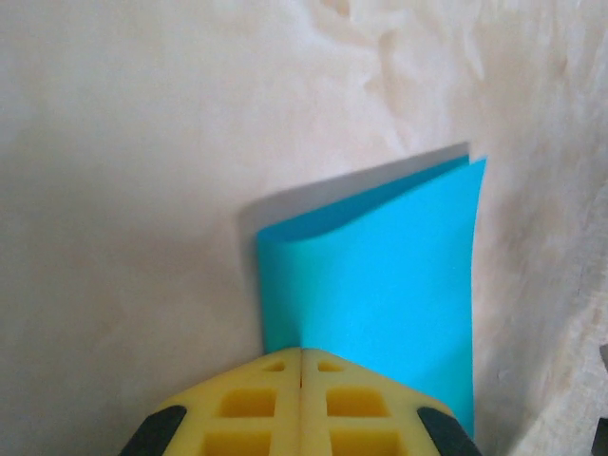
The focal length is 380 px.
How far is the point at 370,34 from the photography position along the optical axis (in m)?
0.096

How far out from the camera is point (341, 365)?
0.266 feet

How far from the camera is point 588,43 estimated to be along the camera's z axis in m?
0.197

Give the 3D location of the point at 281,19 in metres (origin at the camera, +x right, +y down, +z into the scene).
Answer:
(-0.003, -0.045, 0.079)

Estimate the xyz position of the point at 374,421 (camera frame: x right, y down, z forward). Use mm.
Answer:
(13, 31, 61)

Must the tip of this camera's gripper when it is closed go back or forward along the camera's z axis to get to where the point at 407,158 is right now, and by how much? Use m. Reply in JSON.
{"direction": "forward", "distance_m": 0.019}

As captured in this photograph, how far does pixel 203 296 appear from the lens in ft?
0.253

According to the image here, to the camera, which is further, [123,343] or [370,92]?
[370,92]

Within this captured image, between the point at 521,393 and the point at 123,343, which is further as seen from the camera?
the point at 521,393

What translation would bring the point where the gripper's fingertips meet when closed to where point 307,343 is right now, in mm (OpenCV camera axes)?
(2, -5, 3)

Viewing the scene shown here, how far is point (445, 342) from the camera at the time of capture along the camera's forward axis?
0.475ft

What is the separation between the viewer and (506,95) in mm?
148

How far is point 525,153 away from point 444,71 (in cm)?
7.5

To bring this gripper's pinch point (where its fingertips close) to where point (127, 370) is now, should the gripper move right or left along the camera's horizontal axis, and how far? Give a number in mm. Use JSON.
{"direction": "left", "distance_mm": 33}

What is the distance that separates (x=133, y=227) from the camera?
6.7 cm

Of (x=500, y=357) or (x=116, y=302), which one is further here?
(x=500, y=357)

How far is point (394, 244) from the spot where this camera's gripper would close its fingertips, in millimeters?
47

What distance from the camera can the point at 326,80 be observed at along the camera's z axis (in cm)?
8.9

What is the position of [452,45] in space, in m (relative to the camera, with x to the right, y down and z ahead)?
(0.050, -0.060, 0.120)

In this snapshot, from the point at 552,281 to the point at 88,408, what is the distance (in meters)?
0.236

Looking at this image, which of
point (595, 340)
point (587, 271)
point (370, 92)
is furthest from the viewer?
point (595, 340)

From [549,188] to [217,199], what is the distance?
0.613 feet

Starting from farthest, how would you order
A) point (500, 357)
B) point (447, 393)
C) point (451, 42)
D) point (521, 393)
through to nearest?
point (521, 393) > point (500, 357) > point (447, 393) > point (451, 42)

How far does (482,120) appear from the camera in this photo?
138 mm

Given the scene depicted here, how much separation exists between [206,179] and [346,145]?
40 millimetres

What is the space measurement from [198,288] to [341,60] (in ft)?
0.209

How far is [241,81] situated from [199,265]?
1.51 inches
